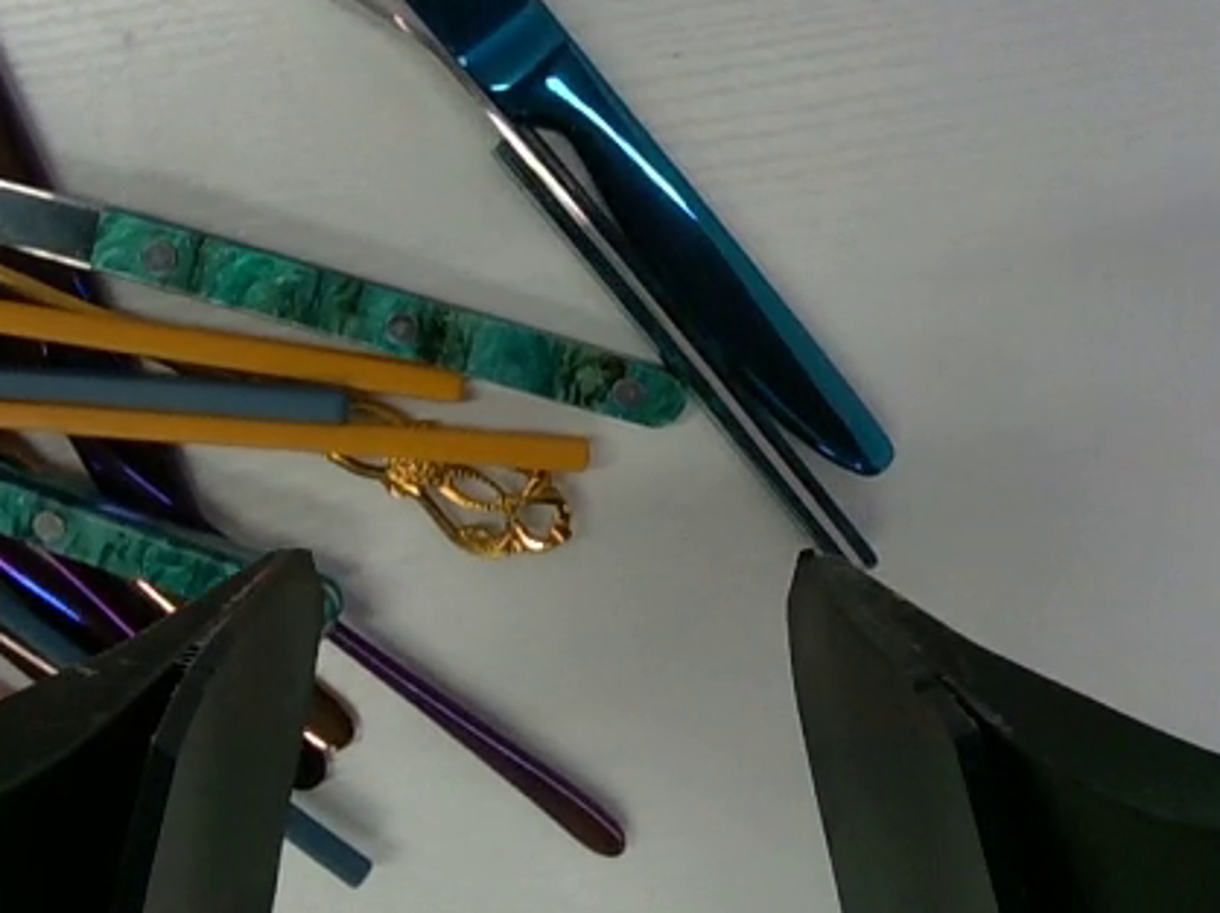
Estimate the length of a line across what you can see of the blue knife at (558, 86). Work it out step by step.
Physical size ≈ 2.0 cm
Edge pixels: (501, 131), (589, 62)
Apparent size = √((589 - 501)² + (131 - 62)²) = 112 px
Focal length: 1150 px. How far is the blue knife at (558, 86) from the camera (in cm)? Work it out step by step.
Distance from the camera = focal length × physical size / apparent size = 1150 × 2.0 / 112 = 20.5 cm
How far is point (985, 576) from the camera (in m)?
0.25
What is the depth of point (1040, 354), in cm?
23.6
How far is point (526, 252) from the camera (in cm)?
22.4
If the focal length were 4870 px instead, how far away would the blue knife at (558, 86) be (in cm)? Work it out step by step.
Distance from the camera = focal length × physical size / apparent size = 4870 × 2.0 / 112 = 87.0 cm
